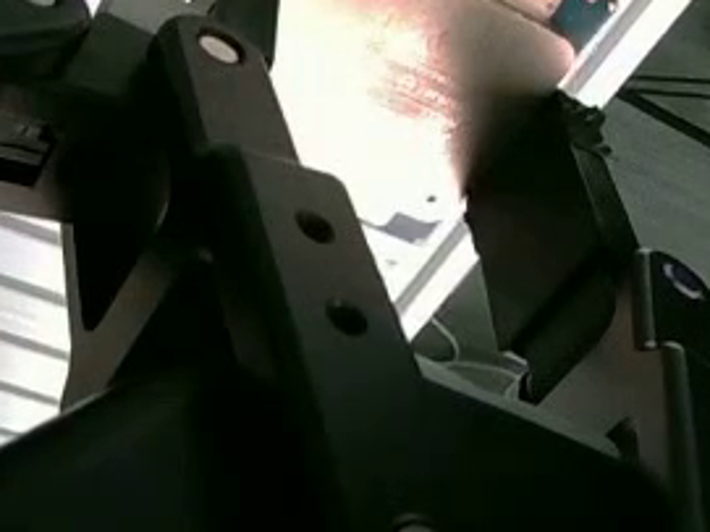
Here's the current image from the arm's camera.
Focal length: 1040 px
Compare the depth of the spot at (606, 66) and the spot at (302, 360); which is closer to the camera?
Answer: spot at (302, 360)
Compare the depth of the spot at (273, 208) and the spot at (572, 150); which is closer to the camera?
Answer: spot at (273, 208)
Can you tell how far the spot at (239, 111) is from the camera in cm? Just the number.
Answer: 9.8
